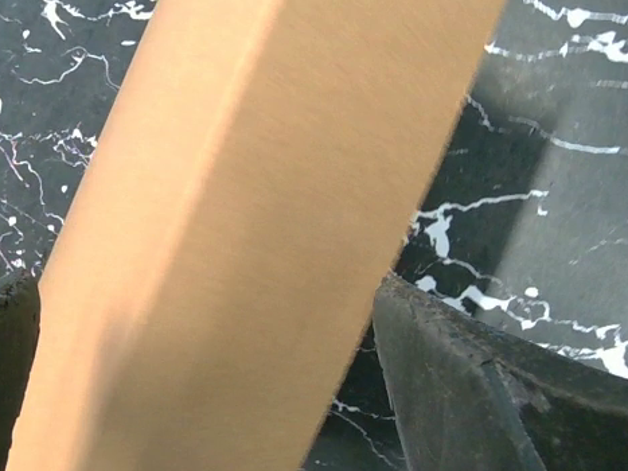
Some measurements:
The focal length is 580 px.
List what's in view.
A plain tan box-like object, two dark gripper fingers and a black surface with white marble-like veins.
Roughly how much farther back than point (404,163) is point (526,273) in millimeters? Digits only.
124
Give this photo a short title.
Cardboard-Coloured Box Between Gripper Fingers
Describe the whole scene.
A plain tan, box-like object runs diagonally through the view, between two dark, worn-looking gripper fingers. Behind it is a black surface with white marble-style veining. A shadow falls on the surface to the right of the object.
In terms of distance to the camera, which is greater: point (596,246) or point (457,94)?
point (596,246)
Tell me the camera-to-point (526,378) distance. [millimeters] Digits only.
88
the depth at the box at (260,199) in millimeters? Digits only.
132
